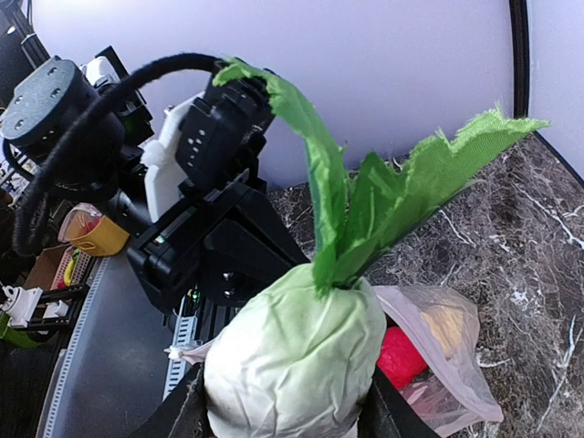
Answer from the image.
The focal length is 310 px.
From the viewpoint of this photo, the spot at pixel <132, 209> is 7 inches away.
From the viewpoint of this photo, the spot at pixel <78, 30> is 19 inches away.
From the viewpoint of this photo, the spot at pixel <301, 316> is 3 inches away.
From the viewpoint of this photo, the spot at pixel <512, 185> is 19 inches away.
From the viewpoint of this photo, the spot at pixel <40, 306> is 31 inches away.
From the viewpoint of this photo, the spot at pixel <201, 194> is 7 inches away.
